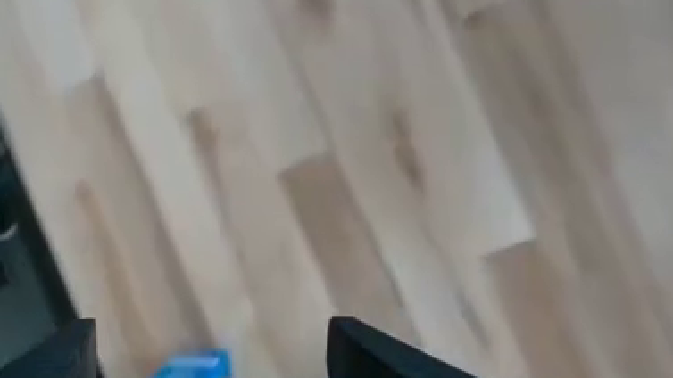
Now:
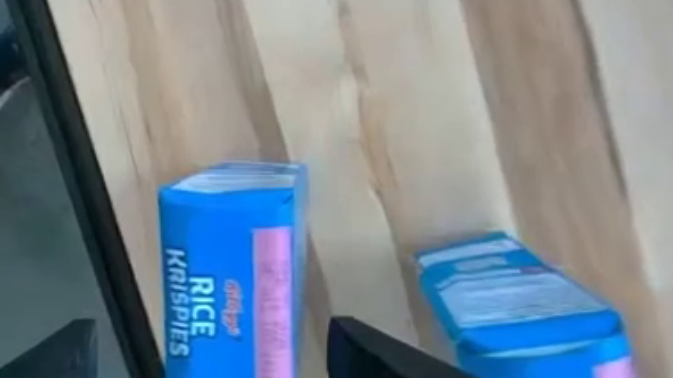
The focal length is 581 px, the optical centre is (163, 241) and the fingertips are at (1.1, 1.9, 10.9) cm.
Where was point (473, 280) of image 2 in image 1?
out of view
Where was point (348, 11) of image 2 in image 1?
[241, 255]
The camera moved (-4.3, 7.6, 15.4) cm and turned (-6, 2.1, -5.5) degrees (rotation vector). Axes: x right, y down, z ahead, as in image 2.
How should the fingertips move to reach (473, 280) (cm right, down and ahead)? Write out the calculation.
Match in image 1: out of view, so can't triangulate
Depth ≈ 19.8 cm
Right of the camera ≈ 10.7 cm
Down from the camera ≈ 1.4 cm
From the fingertips = (right, down, depth) - fingertips = (10.7, 1.4, 19.8) - (1.1, 1.9, 10.9) = (9.6, -0.5, 8.9) cm
Would the fingertips close on that exact spot? no
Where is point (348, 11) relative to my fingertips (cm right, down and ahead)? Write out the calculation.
Match in image 1: (241, 255)
Lens distortion: small
Corrected for the turn = (241, 255) rotated by (6, -2.1, 5.5) degrees = (221, 201)
Disparity in y = 201 - 11 = 190 px
Pixels from centre = 201 - 241 = -40 px
Depth = (focal length × move down - pixels from centre × move ahead) / disparity = (581 × 7.6 - (-40) × 15.4) / 190 = (4415.6 - (-616)) / 190 = 5031.6 / 190 = 26.5 cm
Right of the camera = (x - centre x) × depth / focal length = (348 - 163) × 26.5 / 581 = 8.4 cm
Down from the camera = (y - centre y) × depth / focal length = (11 - 241) × 26.5 / 581 = -10.5 cm
From the fingertips = (right, down, depth) - fingertips = (8.4, -10.5, 26.5) - (1.1, 1.9, 10.9) = (7.3, -12.4, 15.6) cm
Would the fingertips close on that exact spot? no
